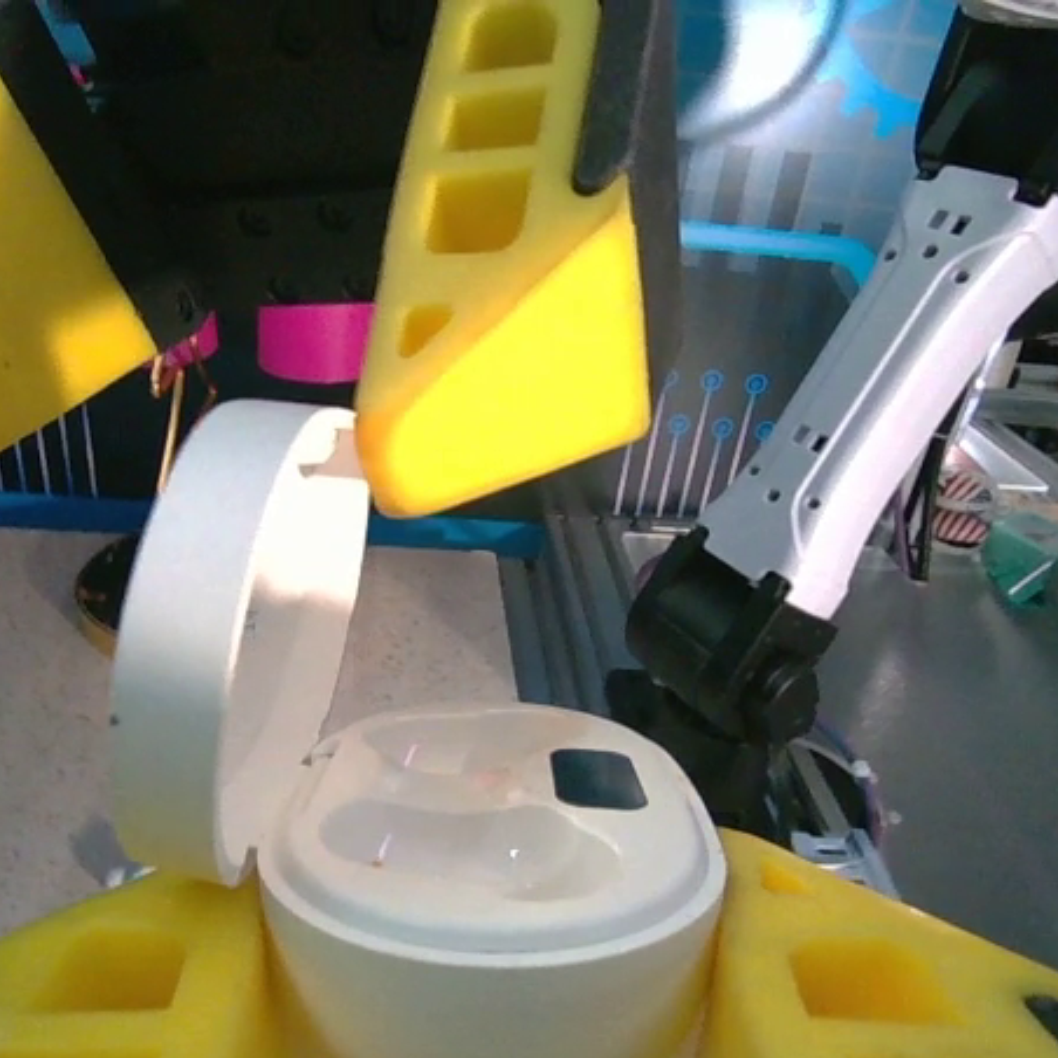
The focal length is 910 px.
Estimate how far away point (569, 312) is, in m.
0.09
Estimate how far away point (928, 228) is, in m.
0.38
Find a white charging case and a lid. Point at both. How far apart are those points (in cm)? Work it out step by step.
White charging case: at (492, 878), depth ≈ 6.6 cm
Lid: at (253, 539), depth ≈ 6.0 cm
Offset in the image plane ≈ 2.9 cm
Depth offset = 6.6 - 6.0 = 0.6 cm
Distance = sqrt(offset in the image plane^2 + depth offset^2) = sqrt(2.9^2 + 0.6^2) = 3.0 cm
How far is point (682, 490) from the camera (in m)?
0.76
